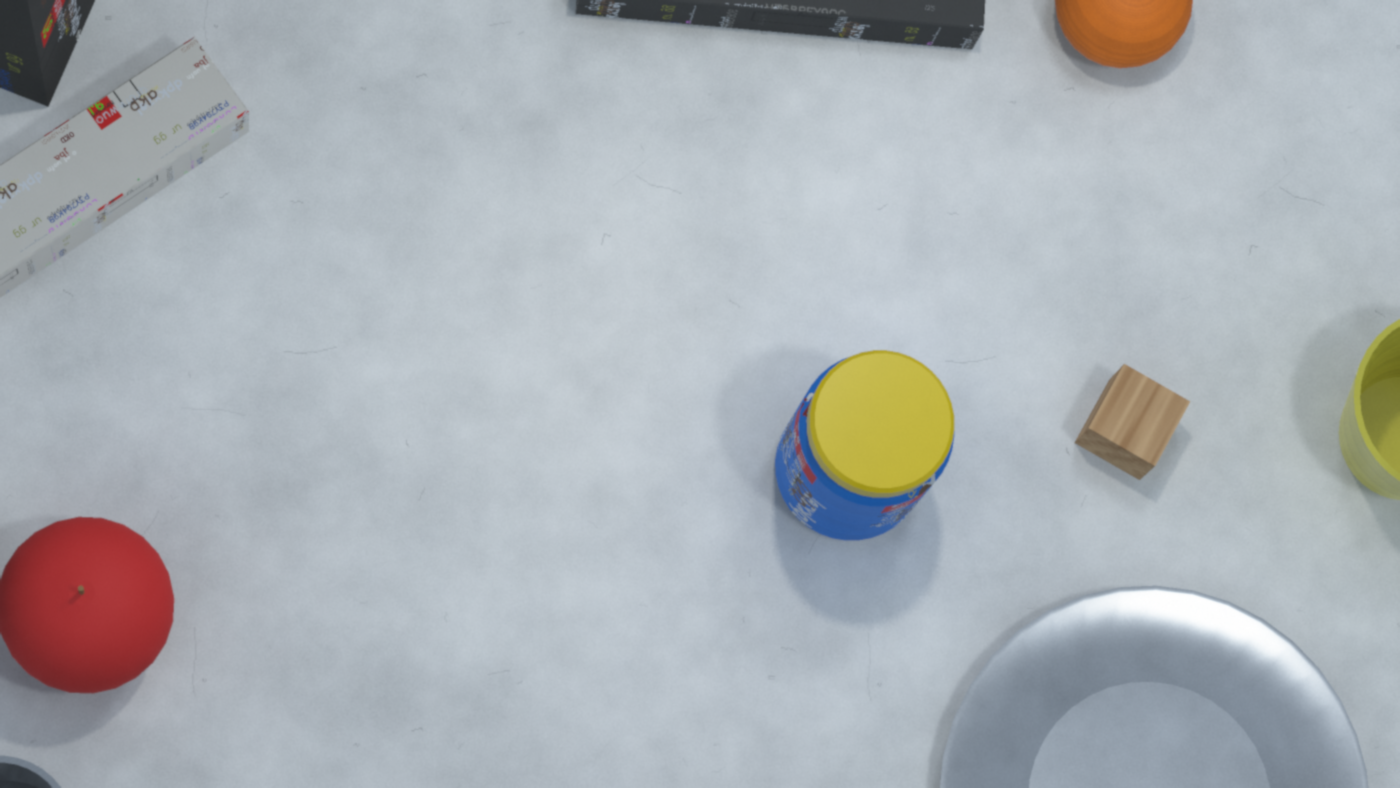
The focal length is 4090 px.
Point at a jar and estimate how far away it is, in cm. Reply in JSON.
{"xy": [865, 445], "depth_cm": 181.1}
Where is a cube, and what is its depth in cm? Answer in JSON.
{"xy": [1132, 422], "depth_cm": 190.7}
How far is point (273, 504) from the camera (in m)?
1.895
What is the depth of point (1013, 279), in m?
1.953
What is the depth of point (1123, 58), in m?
1.942
